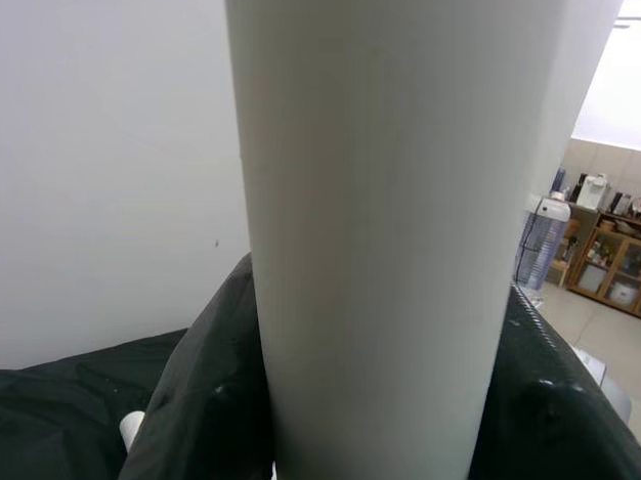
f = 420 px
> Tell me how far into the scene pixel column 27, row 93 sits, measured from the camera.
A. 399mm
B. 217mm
A
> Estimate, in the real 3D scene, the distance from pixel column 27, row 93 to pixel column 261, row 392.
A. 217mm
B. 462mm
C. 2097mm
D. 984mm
B
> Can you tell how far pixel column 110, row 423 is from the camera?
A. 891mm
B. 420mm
B
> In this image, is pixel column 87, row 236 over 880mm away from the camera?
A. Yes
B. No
B
